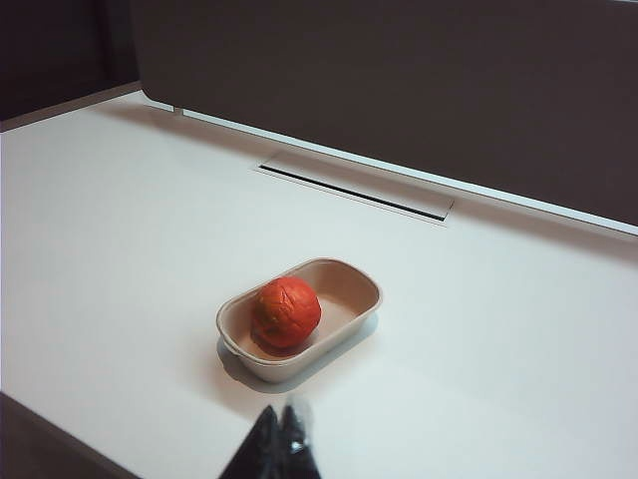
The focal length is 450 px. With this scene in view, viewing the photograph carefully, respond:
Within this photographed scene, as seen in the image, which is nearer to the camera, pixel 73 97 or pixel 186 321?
pixel 186 321

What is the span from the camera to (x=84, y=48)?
2411 millimetres

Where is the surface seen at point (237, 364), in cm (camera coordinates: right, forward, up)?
(-9.2, 48.3, -13.5)

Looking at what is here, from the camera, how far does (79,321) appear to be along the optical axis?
517 mm

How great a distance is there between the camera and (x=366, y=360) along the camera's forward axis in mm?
500

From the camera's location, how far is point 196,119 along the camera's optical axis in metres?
1.077

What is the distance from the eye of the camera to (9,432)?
464 mm

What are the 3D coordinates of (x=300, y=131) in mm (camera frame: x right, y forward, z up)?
(-50, 942, 222)

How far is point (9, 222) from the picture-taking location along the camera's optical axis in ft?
2.199

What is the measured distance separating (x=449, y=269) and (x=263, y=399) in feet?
1.092

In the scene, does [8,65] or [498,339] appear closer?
[498,339]

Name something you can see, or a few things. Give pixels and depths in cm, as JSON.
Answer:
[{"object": "paper lunchbox", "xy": [351, 280], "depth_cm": 56.0}, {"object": "orange", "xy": [286, 312], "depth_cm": 46.1}, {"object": "white table", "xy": [121, 250], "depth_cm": 63.2}]

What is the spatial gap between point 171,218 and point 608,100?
2.246 ft

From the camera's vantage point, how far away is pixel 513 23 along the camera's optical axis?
67.8cm

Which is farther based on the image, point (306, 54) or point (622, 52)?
point (306, 54)

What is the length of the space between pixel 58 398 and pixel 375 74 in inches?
26.57

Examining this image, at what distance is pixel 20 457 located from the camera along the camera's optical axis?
1.569 feet

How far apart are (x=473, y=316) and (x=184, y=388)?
0.350 metres
